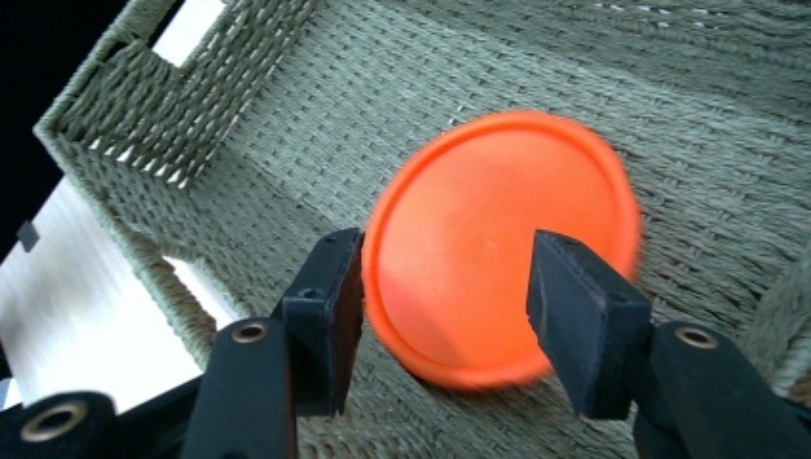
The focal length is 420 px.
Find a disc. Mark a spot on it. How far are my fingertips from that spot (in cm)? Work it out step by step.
Where the fingertips would meet: pixel (437, 253), depth ≈ 11.2 cm
Disc: pixel (502, 245), depth ≈ 21.3 cm
Forward = object depth - fingertip depth = 21.3 - 11.2 = 10.1 cm
Right of the fingertips ≈ 4.1 cm
Down from the fingertips ≈ 0.2 cm
Distance = sqrt(forward^2 + right^2 + down^2) = sqrt(10.1^2 + 4.1^2 + 0.2^2) = 10.9 cm
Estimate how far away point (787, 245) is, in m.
0.179
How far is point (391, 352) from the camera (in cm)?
21.9
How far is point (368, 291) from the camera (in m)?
0.234
